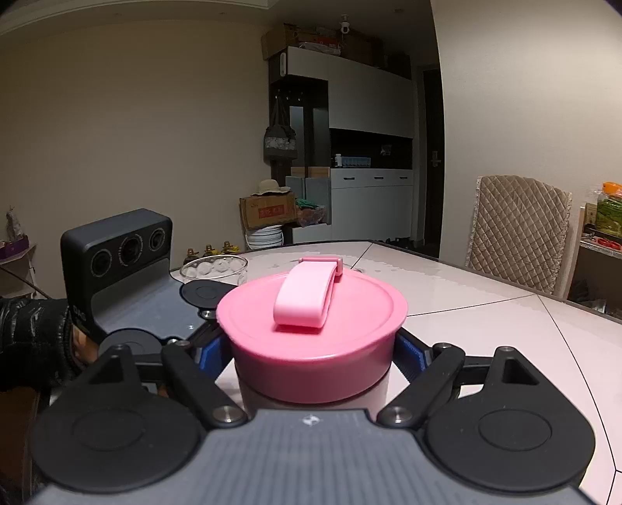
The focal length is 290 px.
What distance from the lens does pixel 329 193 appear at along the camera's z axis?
7.963ft

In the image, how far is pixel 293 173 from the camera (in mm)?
2710

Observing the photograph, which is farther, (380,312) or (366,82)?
(366,82)

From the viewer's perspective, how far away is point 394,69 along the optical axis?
254.7 centimetres

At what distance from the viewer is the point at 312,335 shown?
10.8 cm

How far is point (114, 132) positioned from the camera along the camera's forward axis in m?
1.65

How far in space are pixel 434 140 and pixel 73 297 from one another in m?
3.32

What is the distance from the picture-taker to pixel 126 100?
1.62m

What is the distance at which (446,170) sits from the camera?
4.235 feet

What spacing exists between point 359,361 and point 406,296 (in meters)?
0.37

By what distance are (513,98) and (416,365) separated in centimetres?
136.8

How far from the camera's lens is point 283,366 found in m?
0.10

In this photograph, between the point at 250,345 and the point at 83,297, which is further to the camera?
the point at 83,297

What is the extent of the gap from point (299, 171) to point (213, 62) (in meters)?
1.30

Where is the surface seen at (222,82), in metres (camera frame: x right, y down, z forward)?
(-0.742, -1.489, 1.980)

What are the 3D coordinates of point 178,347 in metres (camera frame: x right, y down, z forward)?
(-0.049, 0.031, 0.095)

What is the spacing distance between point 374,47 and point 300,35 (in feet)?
2.80

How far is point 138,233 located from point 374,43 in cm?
307.3

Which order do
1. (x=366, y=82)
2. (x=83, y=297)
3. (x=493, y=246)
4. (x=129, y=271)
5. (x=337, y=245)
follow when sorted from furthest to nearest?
(x=366, y=82) → (x=493, y=246) → (x=337, y=245) → (x=129, y=271) → (x=83, y=297)

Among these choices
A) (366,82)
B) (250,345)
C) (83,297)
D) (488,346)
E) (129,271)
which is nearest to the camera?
(250,345)

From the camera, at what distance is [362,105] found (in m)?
2.36

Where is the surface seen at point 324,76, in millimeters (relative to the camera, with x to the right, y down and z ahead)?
(102, -1565, 2081)

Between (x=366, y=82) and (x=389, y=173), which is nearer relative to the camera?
(x=366, y=82)
